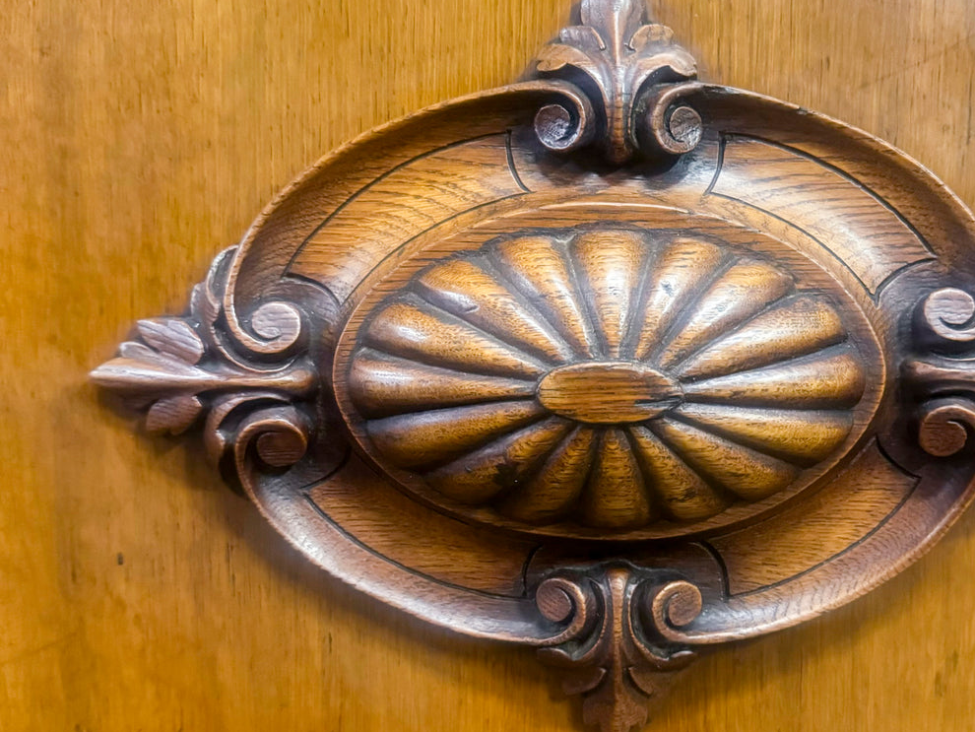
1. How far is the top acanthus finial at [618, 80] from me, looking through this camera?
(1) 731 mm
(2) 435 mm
2
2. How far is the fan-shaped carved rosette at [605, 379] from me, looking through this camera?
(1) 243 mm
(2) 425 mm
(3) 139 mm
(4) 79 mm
2
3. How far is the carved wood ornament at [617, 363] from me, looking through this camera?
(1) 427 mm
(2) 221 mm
1
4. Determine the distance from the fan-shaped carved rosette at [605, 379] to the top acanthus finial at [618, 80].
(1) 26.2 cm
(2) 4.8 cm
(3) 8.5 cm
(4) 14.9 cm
3
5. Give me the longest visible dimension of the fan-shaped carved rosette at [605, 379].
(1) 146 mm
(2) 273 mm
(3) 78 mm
1
